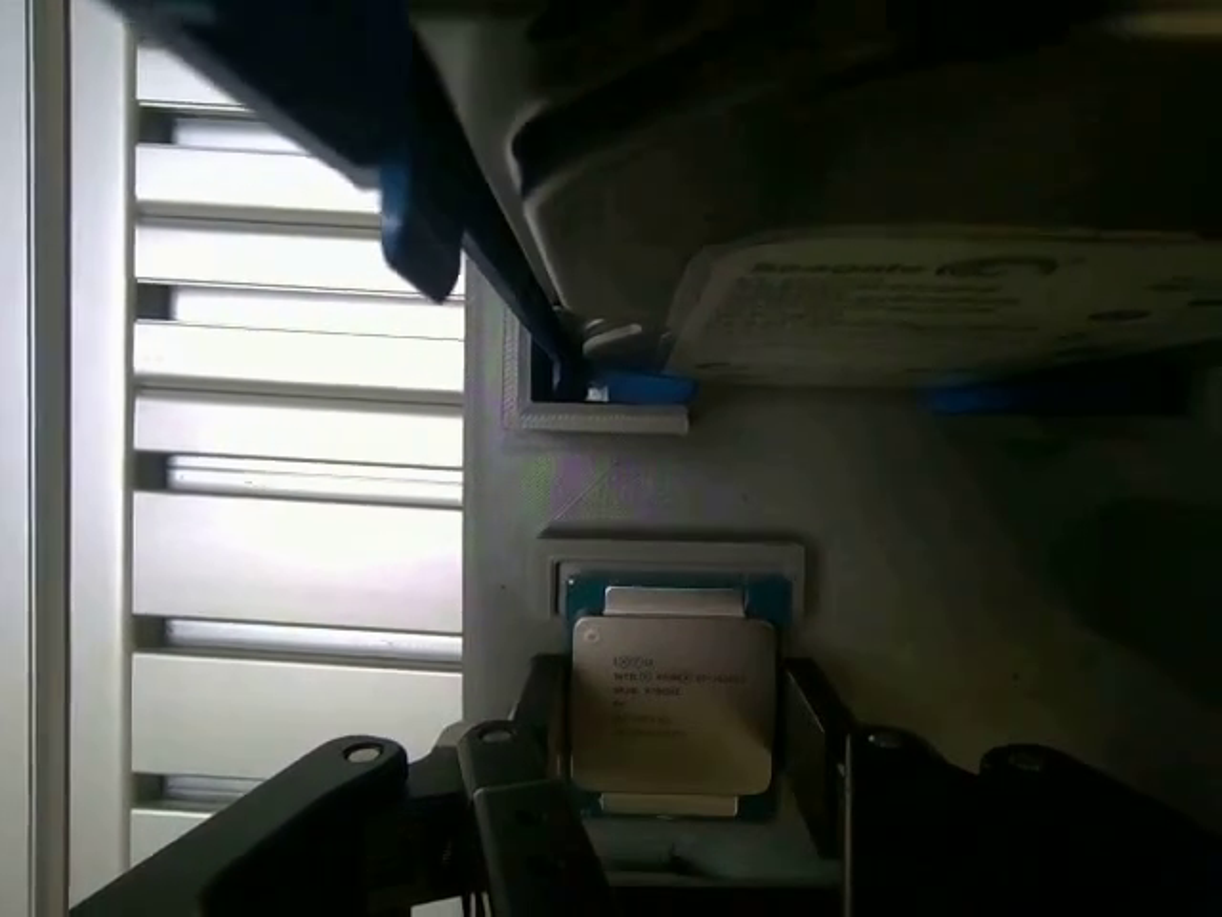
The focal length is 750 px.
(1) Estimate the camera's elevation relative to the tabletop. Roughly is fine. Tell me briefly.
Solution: It's 17 centimetres up.
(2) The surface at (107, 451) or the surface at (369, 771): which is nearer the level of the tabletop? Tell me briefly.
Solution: It's the surface at (107, 451).
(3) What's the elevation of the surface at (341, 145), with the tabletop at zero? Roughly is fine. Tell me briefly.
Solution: Its height is 13 centimetres.
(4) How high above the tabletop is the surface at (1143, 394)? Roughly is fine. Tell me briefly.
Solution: It's 3 centimetres up.
